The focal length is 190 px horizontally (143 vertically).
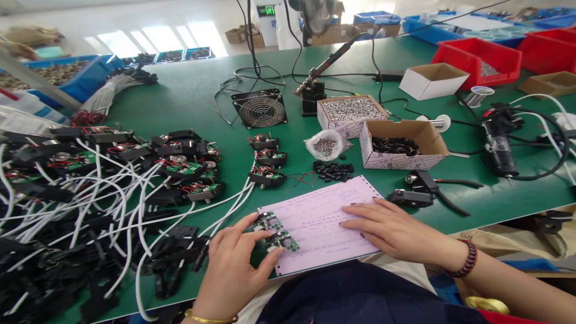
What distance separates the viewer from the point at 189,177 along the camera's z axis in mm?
382

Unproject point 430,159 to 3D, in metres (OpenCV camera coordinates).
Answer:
(0.275, -0.007, 0.331)

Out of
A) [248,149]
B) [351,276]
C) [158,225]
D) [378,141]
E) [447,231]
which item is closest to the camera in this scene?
[447,231]

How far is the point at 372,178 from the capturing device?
387 mm

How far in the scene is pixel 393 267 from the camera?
41.5 cm

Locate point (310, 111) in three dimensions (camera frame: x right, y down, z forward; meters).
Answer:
(0.066, -0.195, 0.542)

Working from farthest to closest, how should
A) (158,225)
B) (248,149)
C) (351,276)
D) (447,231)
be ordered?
(248,149) → (158,225) → (351,276) → (447,231)

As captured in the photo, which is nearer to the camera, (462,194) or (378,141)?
(462,194)

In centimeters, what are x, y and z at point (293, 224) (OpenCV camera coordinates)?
(1.0, 15.4, 34.3)

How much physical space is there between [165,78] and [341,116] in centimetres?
81.9

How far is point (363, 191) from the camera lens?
14.56 inches

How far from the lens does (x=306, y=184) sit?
15.77 inches

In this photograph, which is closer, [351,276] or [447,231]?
[447,231]

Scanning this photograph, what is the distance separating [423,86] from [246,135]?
21.77 inches

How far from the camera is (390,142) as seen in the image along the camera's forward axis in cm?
44.2

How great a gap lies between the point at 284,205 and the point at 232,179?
5.85 inches

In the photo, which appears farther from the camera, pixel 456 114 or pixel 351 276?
pixel 456 114

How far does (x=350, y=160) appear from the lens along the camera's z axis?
1.396 ft

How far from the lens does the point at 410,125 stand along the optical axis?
0.40 meters

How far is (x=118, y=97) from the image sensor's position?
31.02 inches

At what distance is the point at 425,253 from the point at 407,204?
0.352 ft

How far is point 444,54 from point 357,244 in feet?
2.70

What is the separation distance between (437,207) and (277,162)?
0.34 meters
